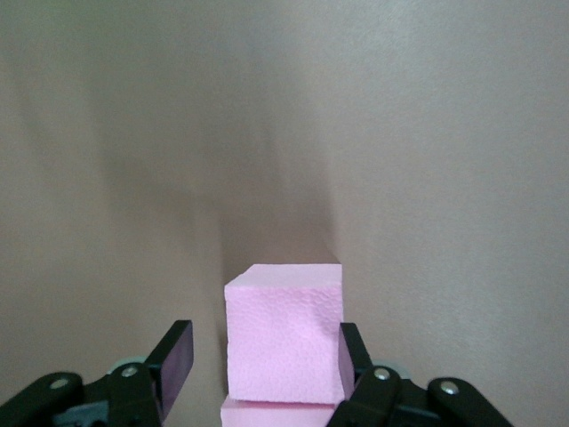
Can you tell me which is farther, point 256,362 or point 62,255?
point 62,255

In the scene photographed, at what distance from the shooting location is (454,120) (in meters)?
0.212

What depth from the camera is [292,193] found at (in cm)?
22.8

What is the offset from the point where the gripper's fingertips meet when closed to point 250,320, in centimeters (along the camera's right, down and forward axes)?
(-0.8, -1.2, 0.2)

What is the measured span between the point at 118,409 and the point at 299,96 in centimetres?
19.4

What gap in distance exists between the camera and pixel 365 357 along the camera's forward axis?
0.125 m

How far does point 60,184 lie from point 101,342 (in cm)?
12.1

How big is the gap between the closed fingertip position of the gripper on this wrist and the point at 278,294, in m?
0.026

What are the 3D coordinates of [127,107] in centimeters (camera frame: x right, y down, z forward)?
(-11.2, -7.7, 24.0)

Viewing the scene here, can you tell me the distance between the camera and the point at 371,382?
4.22 inches

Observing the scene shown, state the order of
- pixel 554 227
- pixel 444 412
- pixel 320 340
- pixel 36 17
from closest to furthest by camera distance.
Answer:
pixel 444 412
pixel 320 340
pixel 554 227
pixel 36 17

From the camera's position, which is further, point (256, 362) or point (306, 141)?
point (306, 141)

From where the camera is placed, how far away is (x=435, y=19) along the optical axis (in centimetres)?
21.0

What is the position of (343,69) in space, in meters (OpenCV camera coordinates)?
(0.036, -0.094, 0.219)

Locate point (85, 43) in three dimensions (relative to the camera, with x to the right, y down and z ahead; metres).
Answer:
(-0.143, -0.124, 0.242)

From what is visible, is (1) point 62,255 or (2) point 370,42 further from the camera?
(1) point 62,255

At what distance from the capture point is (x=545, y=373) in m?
0.211

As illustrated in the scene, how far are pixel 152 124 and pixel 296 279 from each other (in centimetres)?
15.0

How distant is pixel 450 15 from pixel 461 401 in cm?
21.4

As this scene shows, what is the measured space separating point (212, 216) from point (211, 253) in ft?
0.085

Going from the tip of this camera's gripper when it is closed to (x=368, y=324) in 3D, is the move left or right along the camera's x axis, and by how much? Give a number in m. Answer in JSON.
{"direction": "right", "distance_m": 0.064}

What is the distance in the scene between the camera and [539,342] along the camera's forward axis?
0.693 ft

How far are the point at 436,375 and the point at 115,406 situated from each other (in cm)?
20.1

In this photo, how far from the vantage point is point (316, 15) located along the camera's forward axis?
8.64 inches

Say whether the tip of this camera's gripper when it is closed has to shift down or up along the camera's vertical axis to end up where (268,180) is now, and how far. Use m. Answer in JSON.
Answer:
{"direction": "up", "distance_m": 0.087}

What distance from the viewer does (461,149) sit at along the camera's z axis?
0.697 ft

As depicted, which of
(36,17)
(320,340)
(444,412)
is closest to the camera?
(444,412)
